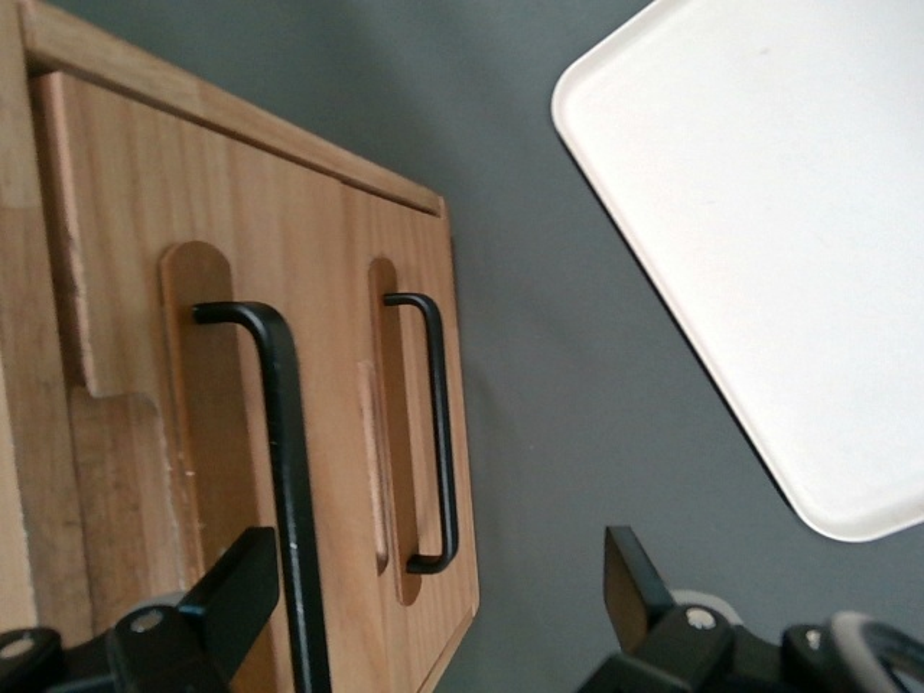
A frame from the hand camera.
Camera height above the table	43 cm.
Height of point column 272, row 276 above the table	23 cm.
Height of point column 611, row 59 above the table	0 cm.
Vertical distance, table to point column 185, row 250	28 cm.
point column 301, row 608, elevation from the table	28 cm.
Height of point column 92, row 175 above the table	31 cm.
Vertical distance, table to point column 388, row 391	14 cm.
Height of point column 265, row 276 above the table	24 cm.
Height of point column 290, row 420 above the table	27 cm.
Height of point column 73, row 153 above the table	31 cm.
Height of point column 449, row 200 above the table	0 cm.
